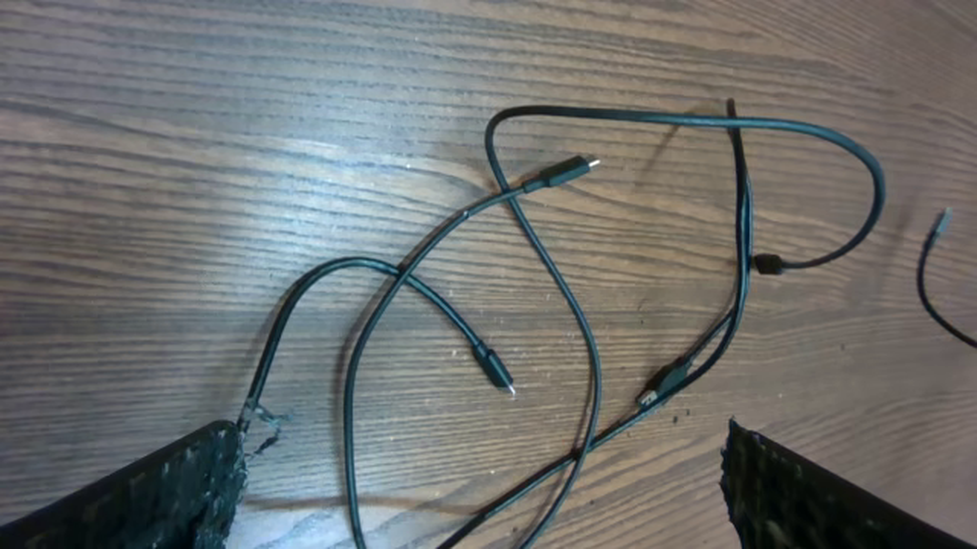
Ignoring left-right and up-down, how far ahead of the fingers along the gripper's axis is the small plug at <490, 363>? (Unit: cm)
Around 14.1 cm to go.

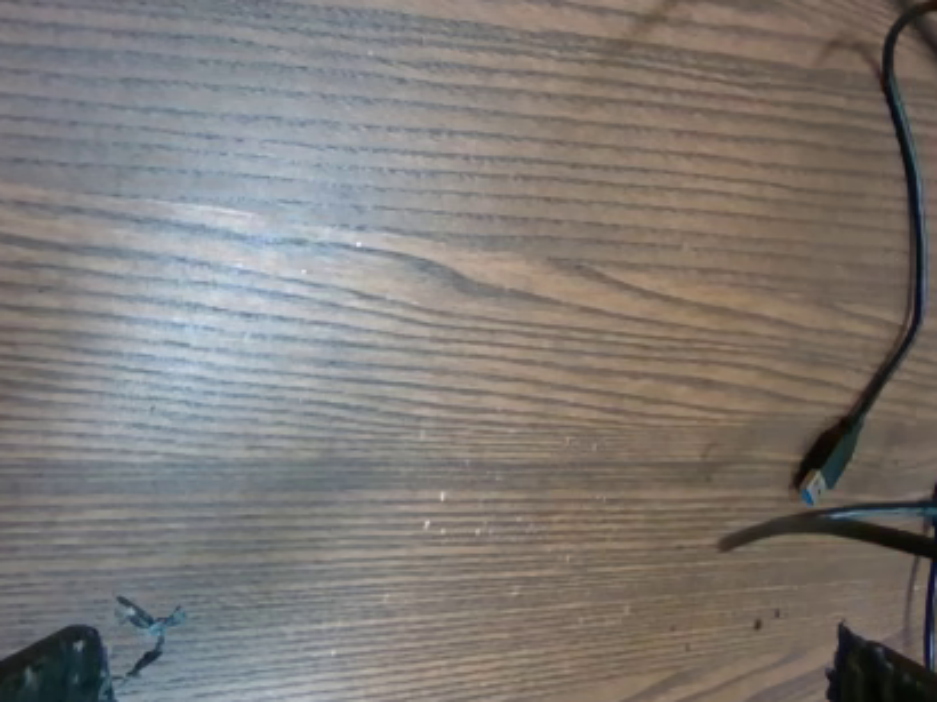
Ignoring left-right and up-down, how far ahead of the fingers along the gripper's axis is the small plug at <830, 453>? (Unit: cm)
Around 22.8 cm to go.

